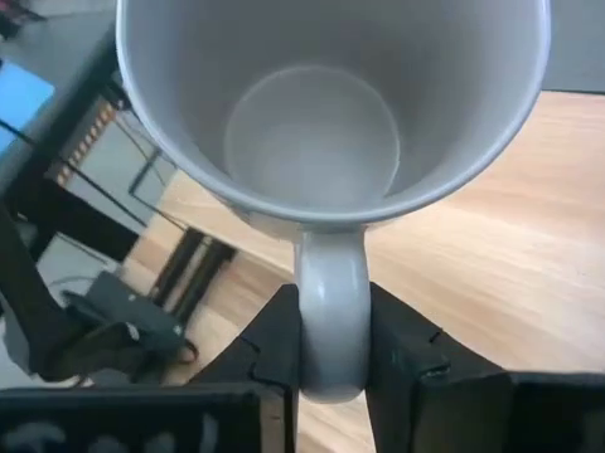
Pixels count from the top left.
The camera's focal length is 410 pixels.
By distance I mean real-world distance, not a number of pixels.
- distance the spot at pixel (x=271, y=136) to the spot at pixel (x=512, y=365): 18.2 cm
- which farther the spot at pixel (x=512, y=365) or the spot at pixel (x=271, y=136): the spot at pixel (x=512, y=365)
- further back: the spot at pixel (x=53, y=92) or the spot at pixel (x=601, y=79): the spot at pixel (x=601, y=79)
